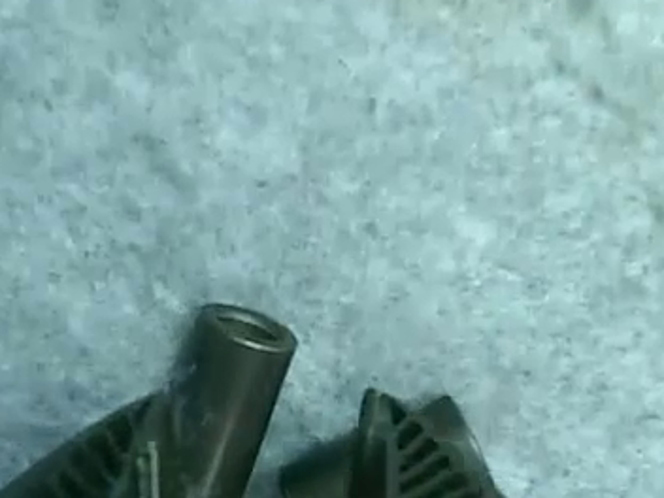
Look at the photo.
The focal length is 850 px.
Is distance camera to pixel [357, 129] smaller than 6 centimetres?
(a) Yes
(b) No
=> b
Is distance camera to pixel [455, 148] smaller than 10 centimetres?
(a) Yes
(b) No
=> b
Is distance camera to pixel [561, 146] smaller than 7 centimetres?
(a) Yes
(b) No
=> b
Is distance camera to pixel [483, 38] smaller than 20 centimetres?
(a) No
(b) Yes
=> b
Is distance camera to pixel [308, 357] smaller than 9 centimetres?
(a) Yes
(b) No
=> b
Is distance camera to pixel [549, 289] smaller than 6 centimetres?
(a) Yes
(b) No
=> b
